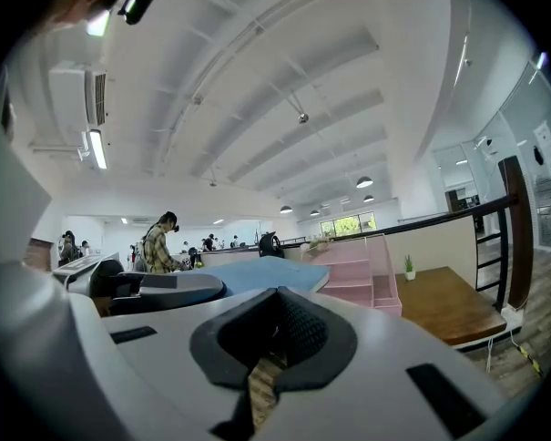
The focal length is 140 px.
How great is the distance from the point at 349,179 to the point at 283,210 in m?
3.08

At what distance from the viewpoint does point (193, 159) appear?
11.202ft

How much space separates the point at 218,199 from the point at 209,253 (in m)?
3.10

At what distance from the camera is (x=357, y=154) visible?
3.96 meters

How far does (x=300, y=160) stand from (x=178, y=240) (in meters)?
5.33

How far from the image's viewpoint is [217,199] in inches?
191.99

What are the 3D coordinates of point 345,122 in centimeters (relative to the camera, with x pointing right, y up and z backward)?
(176.6, 248.3, -278.6)

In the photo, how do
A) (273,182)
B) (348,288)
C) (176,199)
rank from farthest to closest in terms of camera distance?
(273,182), (176,199), (348,288)

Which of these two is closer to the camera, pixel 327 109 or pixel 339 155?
pixel 327 109

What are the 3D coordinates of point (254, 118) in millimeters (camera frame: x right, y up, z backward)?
(-448, 2114, -2453)

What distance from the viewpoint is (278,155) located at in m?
3.94

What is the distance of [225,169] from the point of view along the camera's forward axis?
14.367 feet

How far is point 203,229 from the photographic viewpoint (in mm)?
5126

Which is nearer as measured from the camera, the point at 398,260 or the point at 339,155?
the point at 398,260

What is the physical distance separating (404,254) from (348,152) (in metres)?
4.46

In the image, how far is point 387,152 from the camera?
12.207ft

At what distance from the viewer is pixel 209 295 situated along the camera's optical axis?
11.3 cm

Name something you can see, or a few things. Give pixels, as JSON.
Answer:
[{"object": "organizer", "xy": [357, 271]}, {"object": "notebook", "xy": [253, 274]}]
